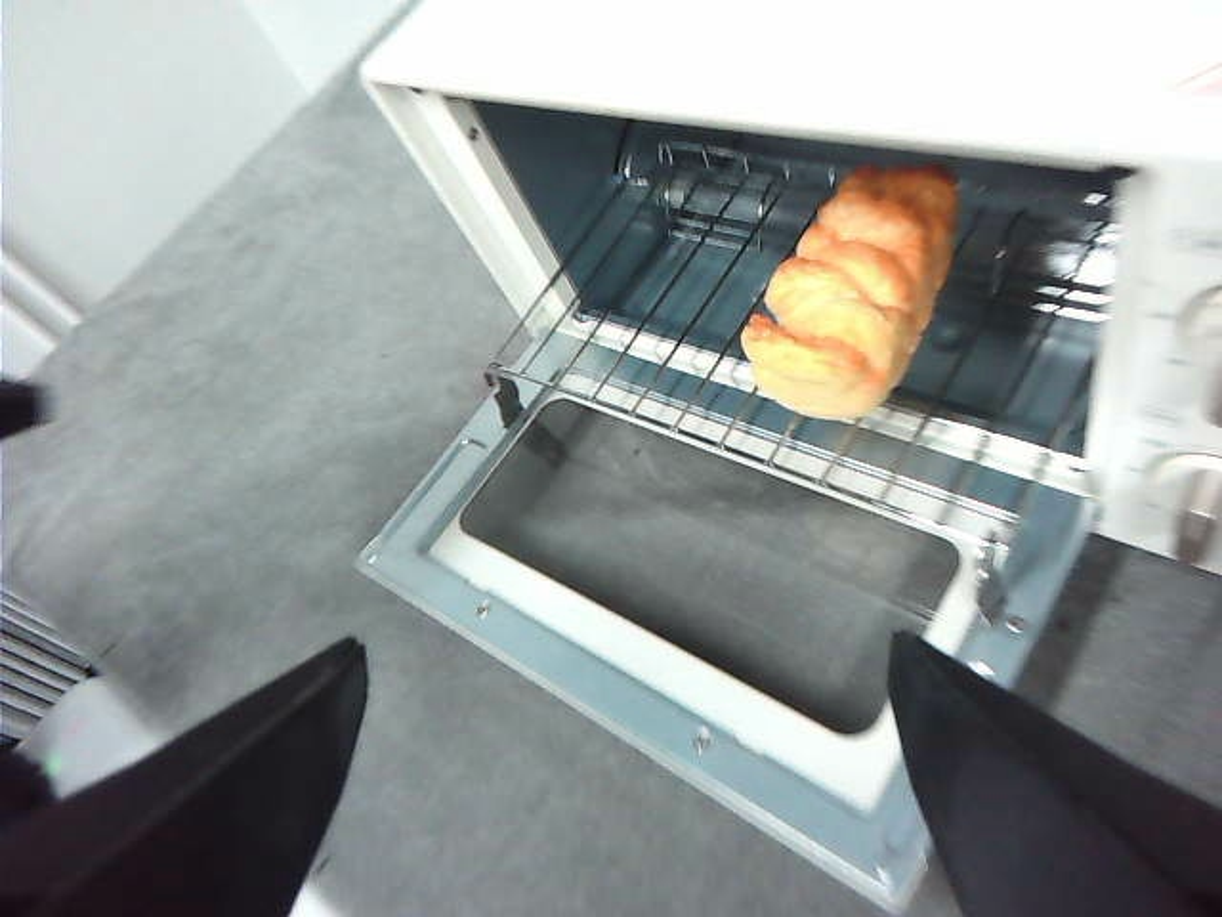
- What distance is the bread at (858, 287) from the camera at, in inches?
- Approx. 12.1 in
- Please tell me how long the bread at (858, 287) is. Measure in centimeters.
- Approx. 10.3 cm
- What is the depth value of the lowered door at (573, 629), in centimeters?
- Approx. 36.7 cm
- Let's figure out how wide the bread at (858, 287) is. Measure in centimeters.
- Approx. 5.5 cm
